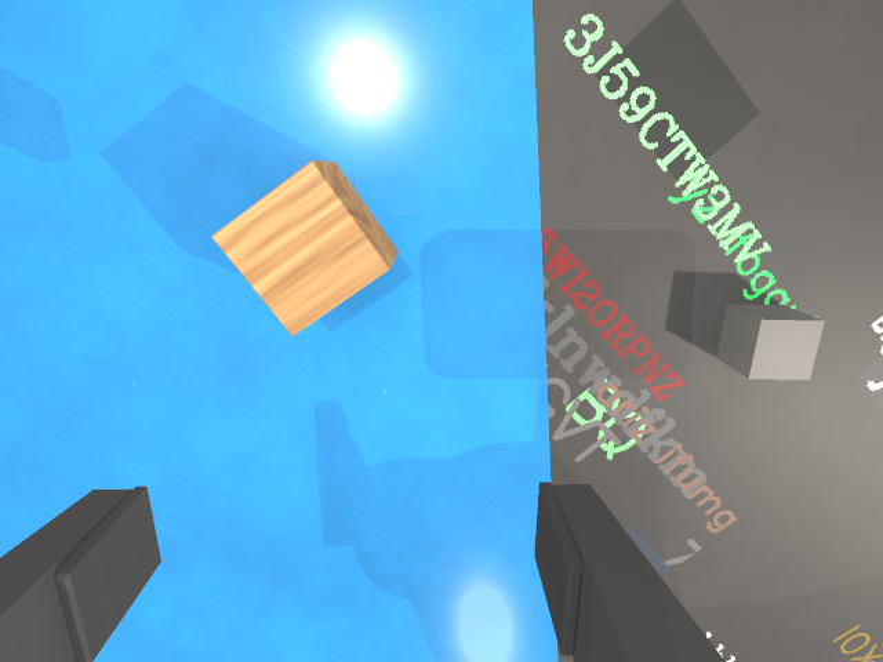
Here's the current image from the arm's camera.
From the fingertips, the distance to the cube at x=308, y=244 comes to 8.5 centimetres.
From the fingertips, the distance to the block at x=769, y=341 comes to 15.7 centimetres.
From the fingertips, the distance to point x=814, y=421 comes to 20.6 centimetres.
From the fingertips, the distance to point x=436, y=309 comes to 11.1 centimetres.
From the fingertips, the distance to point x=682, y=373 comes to 15.8 centimetres.
